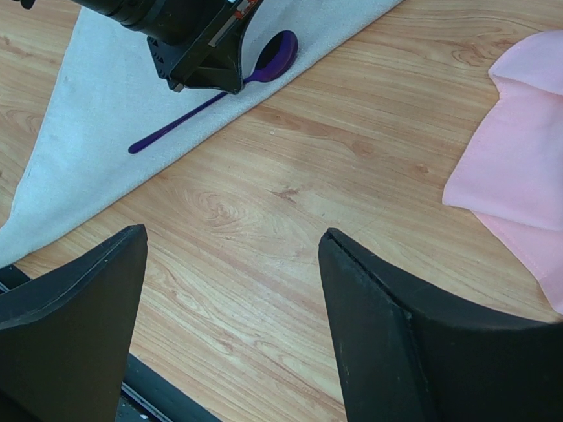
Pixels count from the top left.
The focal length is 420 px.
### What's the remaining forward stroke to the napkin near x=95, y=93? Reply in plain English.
Still 31.8 centimetres.

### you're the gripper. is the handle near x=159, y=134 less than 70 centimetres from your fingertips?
Yes

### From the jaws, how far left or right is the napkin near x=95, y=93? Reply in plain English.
That's 16.2 centimetres to the left.

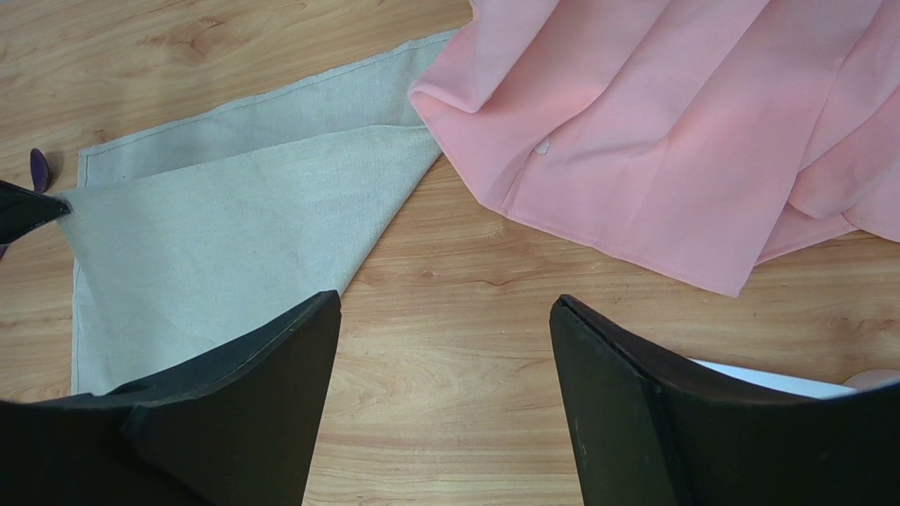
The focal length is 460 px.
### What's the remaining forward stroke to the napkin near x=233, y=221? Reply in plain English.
Still 22.9 centimetres.

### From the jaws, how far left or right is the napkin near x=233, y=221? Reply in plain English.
That's 21.2 centimetres to the left.

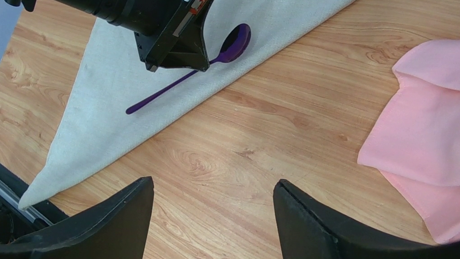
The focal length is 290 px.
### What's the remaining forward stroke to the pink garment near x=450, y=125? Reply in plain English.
Still 11.4 centimetres.

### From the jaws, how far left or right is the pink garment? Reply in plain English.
That's 22.8 centimetres to the right.

